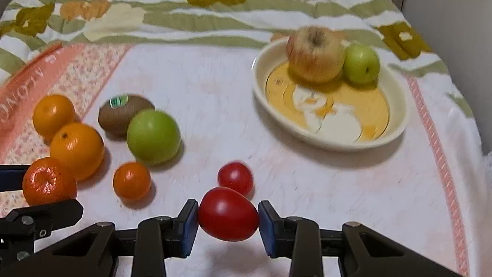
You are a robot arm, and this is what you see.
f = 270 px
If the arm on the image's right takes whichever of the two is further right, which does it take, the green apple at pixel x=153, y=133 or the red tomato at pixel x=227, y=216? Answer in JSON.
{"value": "the red tomato"}
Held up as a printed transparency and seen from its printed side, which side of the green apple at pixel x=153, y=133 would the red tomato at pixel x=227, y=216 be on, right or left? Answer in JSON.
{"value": "right"}
